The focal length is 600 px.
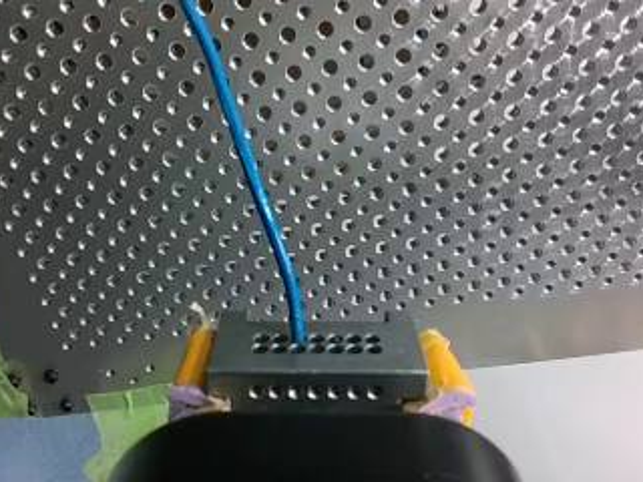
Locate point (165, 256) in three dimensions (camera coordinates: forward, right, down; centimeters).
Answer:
(39.4, -10.2, 1.0)

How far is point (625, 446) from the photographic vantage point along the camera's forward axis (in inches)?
20.73

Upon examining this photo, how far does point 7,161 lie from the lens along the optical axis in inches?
14.03

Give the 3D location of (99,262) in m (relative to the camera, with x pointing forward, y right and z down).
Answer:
(0.394, -0.146, 0.014)

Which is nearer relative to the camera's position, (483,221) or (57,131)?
(57,131)

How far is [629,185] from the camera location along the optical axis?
38.0cm

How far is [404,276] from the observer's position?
40.9 cm

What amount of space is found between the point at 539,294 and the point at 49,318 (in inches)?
13.40

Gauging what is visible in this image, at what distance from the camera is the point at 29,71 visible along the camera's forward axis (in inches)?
13.11

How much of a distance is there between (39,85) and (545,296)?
34.6 cm

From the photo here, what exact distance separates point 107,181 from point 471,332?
0.268 metres

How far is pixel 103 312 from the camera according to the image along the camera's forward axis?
1.364ft

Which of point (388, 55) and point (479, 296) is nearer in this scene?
point (388, 55)

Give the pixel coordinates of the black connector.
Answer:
(314, 386)

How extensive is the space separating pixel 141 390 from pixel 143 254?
4.90 inches

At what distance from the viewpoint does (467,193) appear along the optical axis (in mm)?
378

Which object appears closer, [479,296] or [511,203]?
[511,203]

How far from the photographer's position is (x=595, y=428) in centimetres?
50.6
